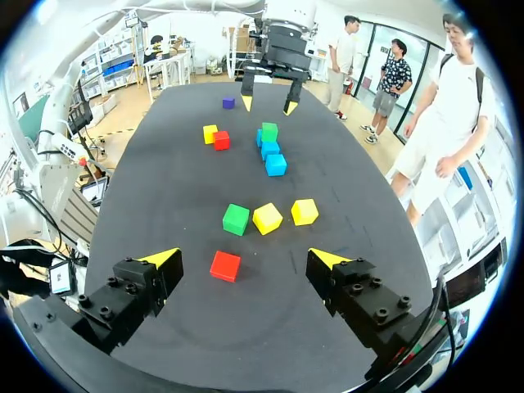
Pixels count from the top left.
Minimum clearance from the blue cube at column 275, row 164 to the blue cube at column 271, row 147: 1.5 centimetres
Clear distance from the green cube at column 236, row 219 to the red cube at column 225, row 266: 3.9 centimetres
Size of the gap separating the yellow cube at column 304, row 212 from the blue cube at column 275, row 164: 7.6 centimetres
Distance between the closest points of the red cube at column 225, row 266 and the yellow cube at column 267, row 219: 5.5 centimetres
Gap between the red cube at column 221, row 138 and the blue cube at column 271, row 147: 6.7 centimetres
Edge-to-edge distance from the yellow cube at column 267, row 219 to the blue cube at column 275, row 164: 8.4 centimetres
